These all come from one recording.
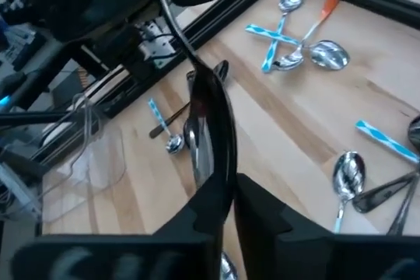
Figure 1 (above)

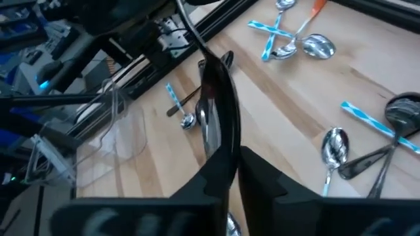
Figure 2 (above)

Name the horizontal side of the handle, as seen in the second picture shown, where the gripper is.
Left.

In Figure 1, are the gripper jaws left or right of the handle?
Left.

